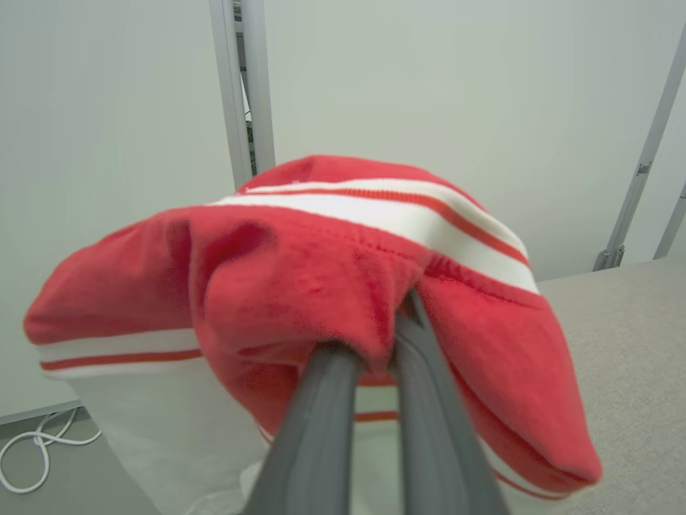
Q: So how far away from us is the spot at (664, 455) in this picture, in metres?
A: 0.299 m
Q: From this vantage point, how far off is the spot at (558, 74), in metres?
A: 0.708 m
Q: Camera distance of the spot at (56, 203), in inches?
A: 22.7 in
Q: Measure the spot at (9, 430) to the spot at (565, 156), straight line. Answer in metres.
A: 1.414 m
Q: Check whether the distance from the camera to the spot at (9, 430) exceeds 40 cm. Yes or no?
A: Yes
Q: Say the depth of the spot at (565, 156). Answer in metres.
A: 0.820 m
